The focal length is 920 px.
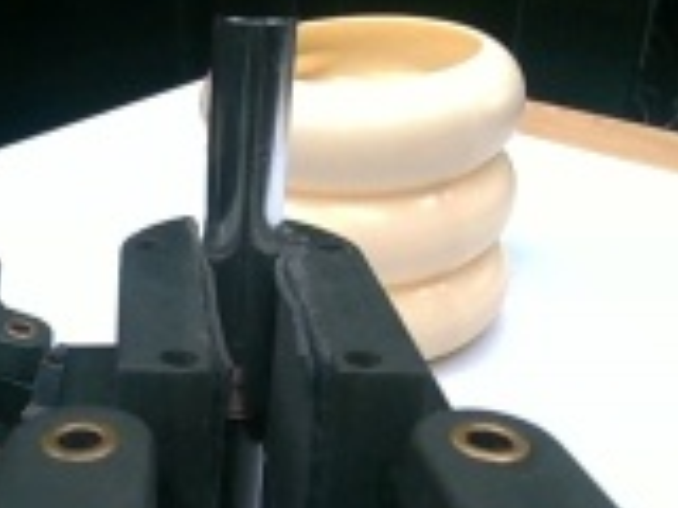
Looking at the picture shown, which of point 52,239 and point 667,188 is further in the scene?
point 667,188

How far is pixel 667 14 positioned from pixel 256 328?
6.038ft

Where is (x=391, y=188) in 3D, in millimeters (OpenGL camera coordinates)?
(14, 19, -279)

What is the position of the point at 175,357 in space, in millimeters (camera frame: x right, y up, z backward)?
(-14, -9, -80)

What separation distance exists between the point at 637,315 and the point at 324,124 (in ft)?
0.48

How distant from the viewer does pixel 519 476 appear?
0.07 meters

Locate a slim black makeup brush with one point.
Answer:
(252, 91)

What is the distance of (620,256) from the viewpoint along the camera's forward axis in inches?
15.14

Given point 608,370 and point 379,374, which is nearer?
point 379,374

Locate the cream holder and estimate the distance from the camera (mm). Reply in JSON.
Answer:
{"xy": [396, 171], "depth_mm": 274}

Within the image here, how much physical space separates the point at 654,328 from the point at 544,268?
52 mm

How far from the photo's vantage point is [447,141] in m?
0.28

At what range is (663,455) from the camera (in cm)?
27.9

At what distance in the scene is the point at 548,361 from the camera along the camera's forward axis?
0.32 m

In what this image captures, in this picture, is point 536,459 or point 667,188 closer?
point 536,459

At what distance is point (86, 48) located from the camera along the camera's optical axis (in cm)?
111.0

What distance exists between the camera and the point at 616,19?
61.47 inches

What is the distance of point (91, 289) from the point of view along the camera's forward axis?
0.36m
